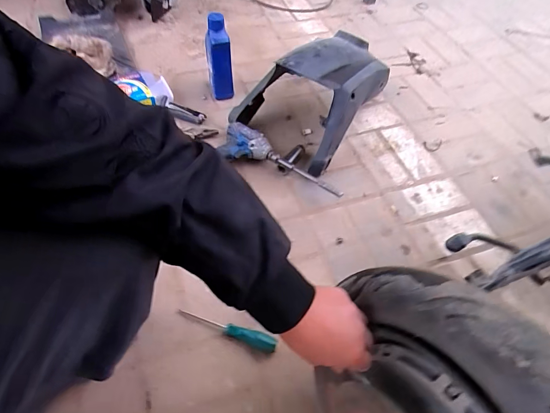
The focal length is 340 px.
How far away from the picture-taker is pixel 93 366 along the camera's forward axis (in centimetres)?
30.7

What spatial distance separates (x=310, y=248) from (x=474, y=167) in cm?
48.9

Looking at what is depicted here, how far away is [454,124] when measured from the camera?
95.6 centimetres

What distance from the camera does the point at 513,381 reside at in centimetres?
27.8

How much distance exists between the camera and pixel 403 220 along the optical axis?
780 millimetres

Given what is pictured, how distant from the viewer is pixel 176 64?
1.019m

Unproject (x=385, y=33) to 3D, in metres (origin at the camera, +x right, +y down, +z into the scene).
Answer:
(0.373, -0.586, 1.172)

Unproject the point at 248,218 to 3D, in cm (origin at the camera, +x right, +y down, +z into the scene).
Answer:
(-2.5, 1.1, 31.3)

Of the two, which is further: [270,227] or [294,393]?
[294,393]

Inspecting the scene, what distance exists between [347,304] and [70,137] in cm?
30.2

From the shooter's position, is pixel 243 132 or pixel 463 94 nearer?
pixel 243 132

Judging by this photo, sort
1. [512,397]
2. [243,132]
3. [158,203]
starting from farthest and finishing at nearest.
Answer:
[243,132] → [512,397] → [158,203]

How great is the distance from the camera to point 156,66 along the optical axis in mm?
954

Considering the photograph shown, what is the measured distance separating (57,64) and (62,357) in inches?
9.41

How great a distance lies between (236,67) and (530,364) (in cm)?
94.7

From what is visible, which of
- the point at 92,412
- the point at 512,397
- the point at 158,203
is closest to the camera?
the point at 158,203

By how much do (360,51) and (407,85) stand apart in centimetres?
26.9

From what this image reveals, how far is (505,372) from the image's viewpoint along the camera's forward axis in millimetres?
282

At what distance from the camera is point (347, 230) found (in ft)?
2.486

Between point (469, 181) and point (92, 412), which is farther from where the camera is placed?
point (469, 181)

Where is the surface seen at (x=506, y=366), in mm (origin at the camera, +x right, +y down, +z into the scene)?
(185, 127, 282)

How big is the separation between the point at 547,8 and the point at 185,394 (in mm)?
1798

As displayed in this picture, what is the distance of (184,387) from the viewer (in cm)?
57.1
